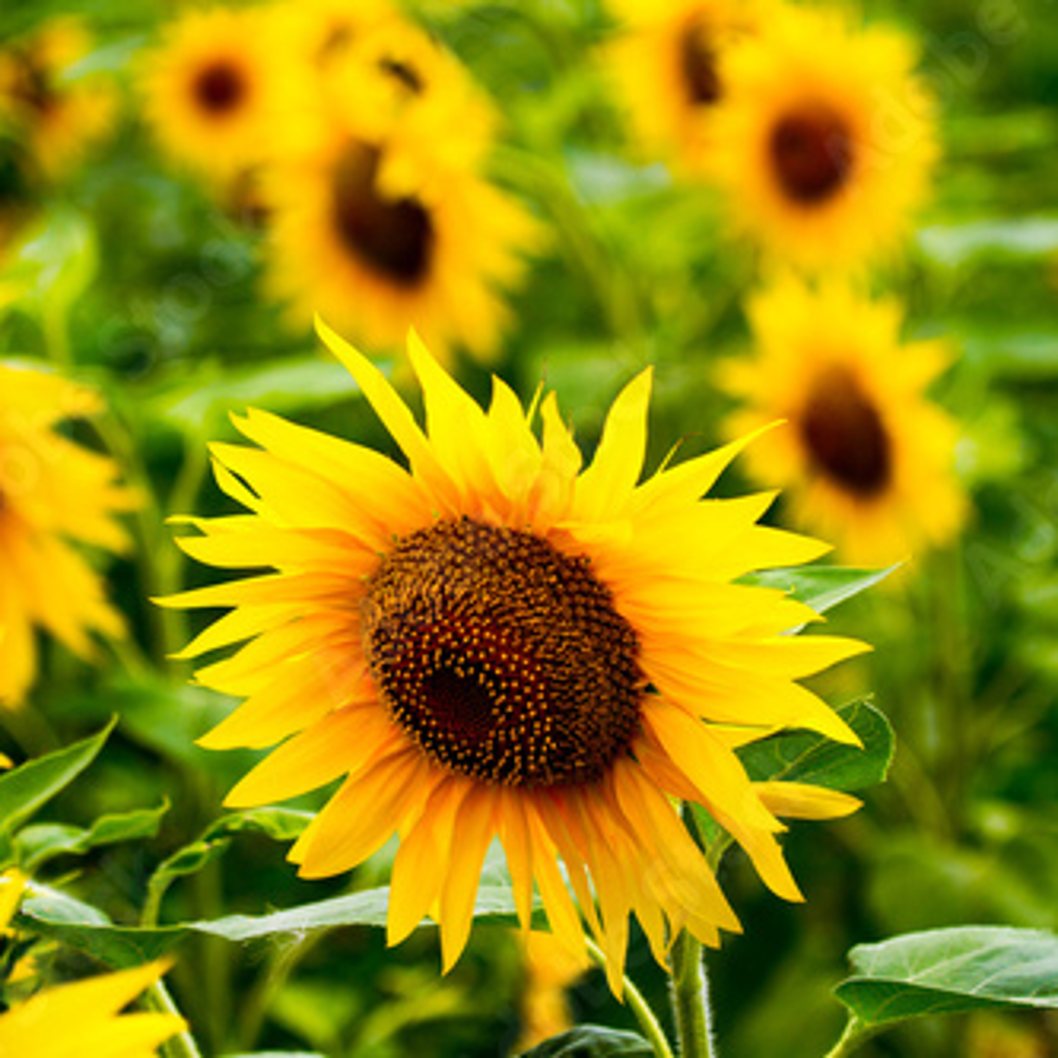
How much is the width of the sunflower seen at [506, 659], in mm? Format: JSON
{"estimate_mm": 169}
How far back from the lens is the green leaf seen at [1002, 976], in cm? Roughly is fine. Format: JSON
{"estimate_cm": 65}
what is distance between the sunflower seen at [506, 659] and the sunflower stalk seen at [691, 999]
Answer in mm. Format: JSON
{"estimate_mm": 108}
